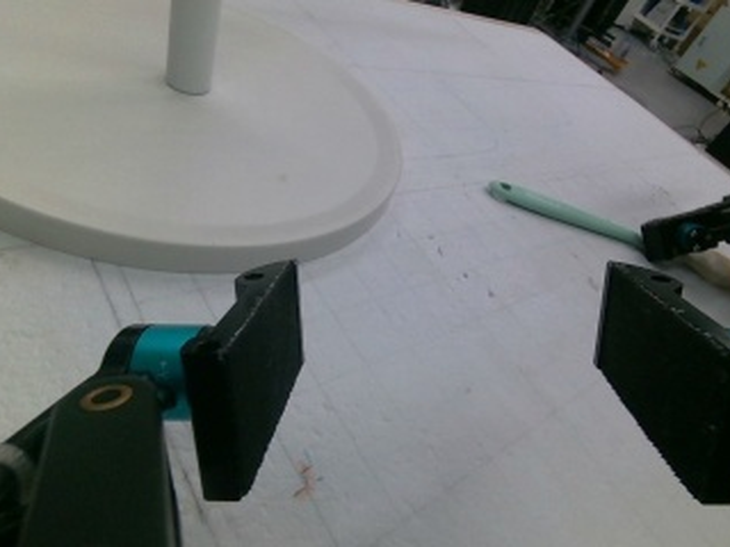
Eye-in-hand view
the point at <498, 472> distance to camera: 0.158 m.
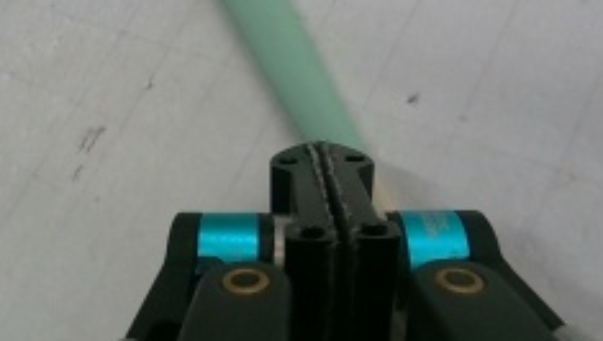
the point at <350, 255> distance to camera: 0.074 m.
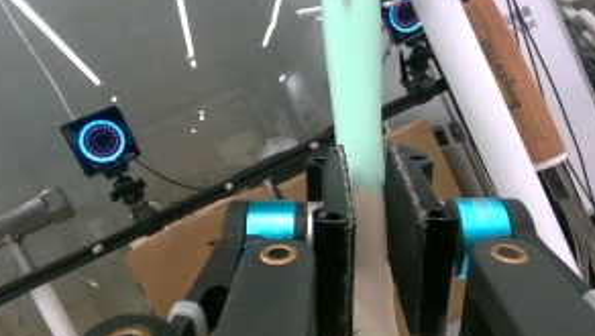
the point at <133, 119> distance to camera: 2.492 m.
